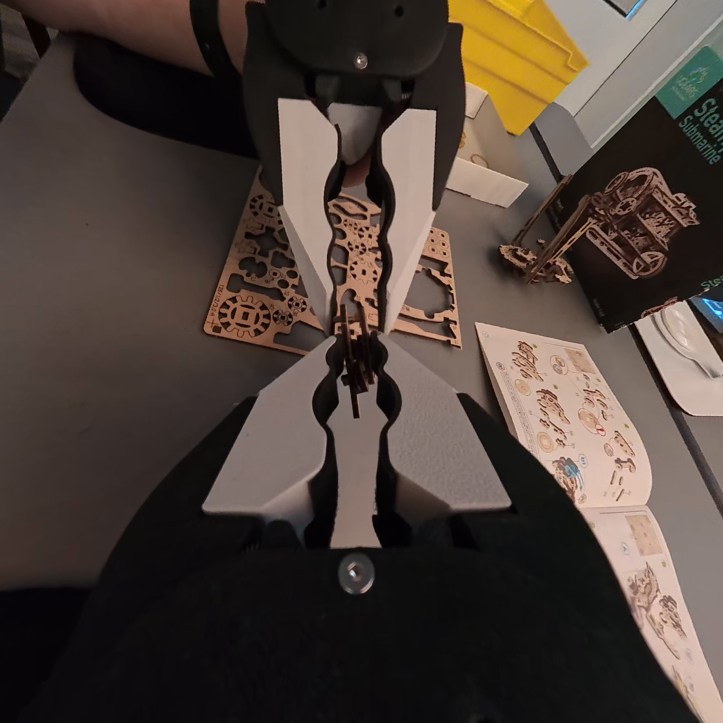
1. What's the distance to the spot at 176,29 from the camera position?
20.6 centimetres from the camera.
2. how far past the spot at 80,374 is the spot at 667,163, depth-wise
Something like 14.2 centimetres.
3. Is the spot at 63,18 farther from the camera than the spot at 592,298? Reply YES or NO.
NO
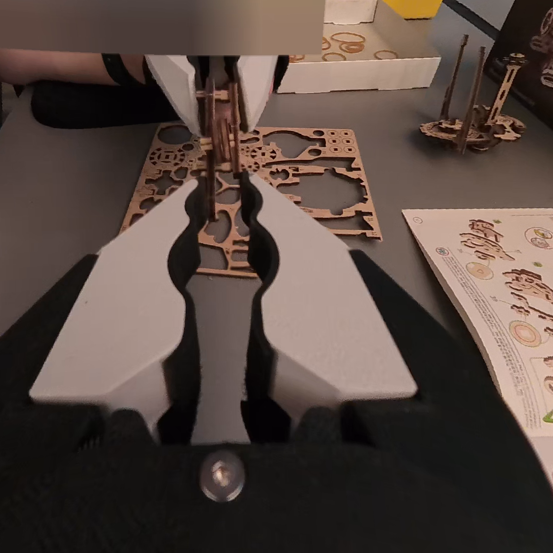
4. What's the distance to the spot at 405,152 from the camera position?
33.9 centimetres from the camera.
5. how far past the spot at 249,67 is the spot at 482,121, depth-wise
Something like 18.4 centimetres.
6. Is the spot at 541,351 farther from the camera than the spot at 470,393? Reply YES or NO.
YES
